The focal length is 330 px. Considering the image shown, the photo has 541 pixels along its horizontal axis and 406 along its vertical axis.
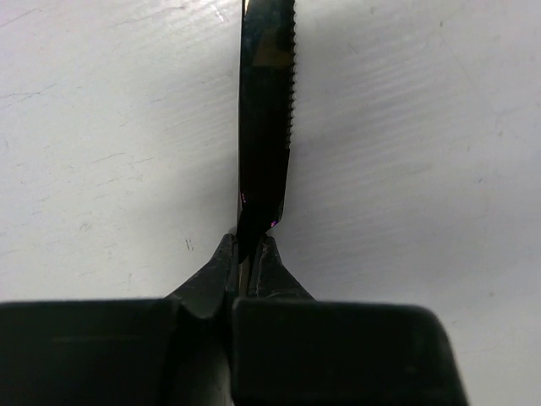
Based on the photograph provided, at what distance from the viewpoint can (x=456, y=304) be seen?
15.3 cm

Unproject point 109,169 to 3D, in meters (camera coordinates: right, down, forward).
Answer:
(-0.060, -0.014, 0.129)

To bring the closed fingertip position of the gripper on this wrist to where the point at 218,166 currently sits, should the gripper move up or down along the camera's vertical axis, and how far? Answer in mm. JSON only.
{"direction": "up", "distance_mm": 32}

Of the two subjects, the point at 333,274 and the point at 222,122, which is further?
the point at 333,274

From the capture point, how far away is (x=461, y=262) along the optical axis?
0.460 feet

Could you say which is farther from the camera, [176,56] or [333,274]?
[333,274]

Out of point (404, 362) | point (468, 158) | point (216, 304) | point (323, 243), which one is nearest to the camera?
point (404, 362)

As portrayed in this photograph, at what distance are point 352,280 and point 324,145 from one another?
0.066 metres

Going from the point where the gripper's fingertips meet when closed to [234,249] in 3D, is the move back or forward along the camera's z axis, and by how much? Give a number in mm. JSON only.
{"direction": "back", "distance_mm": 28}

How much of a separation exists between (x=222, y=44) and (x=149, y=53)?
24 millimetres

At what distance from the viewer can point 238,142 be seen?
119 millimetres

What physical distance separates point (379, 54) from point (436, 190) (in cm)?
5.5

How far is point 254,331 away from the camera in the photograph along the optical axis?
1.29 inches

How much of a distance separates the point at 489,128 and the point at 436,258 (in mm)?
56

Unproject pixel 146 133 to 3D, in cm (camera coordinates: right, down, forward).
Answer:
(-4.3, -2.7, 12.0)

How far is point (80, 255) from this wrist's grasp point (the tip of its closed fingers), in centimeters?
8.0

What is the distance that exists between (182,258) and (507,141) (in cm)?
13.4

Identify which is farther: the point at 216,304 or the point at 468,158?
the point at 468,158

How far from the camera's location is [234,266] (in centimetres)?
10.4

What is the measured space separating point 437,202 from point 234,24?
0.097 m

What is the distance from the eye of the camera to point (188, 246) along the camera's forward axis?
0.478ft

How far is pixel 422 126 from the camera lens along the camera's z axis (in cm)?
11.3

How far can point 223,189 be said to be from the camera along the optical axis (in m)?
0.130

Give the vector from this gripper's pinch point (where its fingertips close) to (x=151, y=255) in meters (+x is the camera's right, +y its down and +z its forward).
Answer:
(-0.045, 0.006, 0.000)

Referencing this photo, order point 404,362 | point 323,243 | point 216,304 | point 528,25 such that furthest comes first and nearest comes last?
point 323,243
point 528,25
point 216,304
point 404,362

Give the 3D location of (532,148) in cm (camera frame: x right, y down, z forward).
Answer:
(9.3, -2.0, 11.4)

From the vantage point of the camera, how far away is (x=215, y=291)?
3.30 inches
